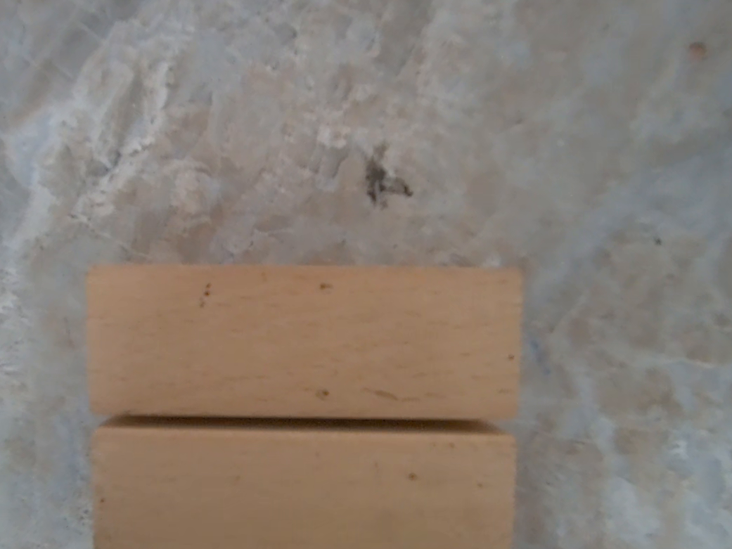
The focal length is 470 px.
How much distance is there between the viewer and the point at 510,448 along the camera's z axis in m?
0.086

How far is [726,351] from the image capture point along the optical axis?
107mm

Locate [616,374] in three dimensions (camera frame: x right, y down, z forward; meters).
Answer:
(0.050, 0.020, 0.103)

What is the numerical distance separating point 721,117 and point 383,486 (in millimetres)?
94

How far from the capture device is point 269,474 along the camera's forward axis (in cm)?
7.9

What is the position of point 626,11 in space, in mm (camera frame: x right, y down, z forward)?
(48, -46, 106)

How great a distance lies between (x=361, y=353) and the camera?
0.270 ft

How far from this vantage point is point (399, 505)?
8.2 centimetres

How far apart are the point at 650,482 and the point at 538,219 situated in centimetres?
5.6

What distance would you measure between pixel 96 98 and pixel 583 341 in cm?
10.7

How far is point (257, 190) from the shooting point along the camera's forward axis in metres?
0.094

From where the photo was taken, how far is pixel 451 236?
100 millimetres

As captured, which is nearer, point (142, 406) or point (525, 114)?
point (142, 406)

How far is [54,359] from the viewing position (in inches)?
3.39

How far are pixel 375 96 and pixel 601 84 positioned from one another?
44 mm

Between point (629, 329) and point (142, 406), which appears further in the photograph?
point (629, 329)

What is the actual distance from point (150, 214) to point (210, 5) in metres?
0.039

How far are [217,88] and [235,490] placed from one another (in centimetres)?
7.1

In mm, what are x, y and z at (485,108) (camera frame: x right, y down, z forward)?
(22, -29, 102)

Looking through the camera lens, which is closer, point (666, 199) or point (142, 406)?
point (142, 406)

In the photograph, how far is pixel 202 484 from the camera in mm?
77
